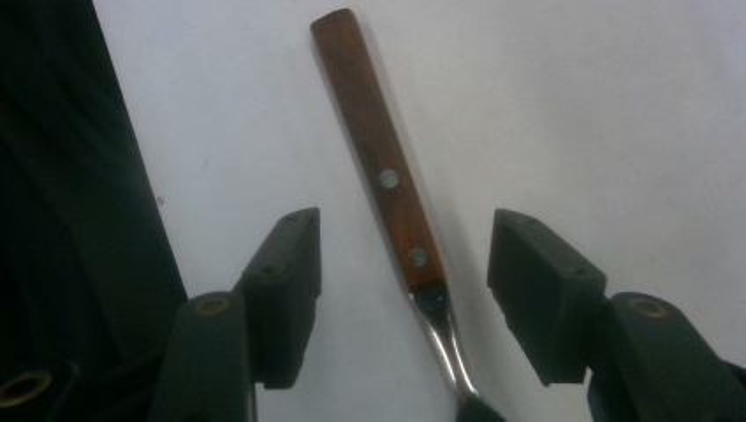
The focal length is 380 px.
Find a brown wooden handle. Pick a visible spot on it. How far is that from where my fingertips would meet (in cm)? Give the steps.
Where the fingertips would meet: pixel (402, 233), depth ≈ 11.2 cm
Brown wooden handle: pixel (335, 30), depth ≈ 13.1 cm
Ahead = object depth - fingertip depth = 13.1 - 11.2 = 1.9 cm
Right of the fingertips ≈ -2.2 cm
Down from the fingertips ≈ -6.9 cm
Straight-line distance = √(ahead² + right² + down²) = √(1.9² + (-2.2)² + (-6.9)²) = 7.5 cm
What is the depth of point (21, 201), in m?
0.19
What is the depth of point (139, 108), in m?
0.14
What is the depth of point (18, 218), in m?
0.19
